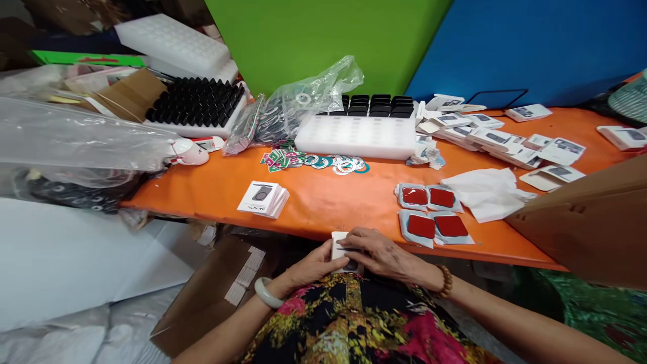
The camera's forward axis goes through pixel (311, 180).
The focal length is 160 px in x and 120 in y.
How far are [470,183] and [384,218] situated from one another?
9.02 inches

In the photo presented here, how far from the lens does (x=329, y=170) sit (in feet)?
1.584

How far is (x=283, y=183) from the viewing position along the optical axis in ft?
1.561

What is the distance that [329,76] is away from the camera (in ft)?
1.342

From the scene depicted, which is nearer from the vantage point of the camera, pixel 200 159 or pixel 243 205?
pixel 243 205

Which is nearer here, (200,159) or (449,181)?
(449,181)

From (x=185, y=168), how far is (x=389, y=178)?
67.4 centimetres

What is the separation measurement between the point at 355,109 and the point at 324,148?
7.70 inches

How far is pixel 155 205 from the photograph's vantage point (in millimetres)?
489

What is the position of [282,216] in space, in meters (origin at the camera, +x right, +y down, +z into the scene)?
(-0.076, 0.123, 0.413)

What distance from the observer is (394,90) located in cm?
51.7

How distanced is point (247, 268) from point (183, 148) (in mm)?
880

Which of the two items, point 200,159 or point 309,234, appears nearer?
point 309,234

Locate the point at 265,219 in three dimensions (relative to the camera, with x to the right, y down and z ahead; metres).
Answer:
(-0.119, 0.132, 0.414)

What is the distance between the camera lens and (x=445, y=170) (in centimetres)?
45.2

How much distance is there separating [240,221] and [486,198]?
598 mm

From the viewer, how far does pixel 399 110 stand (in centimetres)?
48.2

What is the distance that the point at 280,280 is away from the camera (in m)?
0.266

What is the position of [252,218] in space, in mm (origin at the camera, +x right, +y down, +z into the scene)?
(-157, 130, 422)

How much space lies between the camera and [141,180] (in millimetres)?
524

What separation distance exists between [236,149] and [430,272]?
0.606 meters

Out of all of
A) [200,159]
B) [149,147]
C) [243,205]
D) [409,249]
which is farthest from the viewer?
[200,159]

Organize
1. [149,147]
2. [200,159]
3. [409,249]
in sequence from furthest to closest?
1. [200,159]
2. [149,147]
3. [409,249]
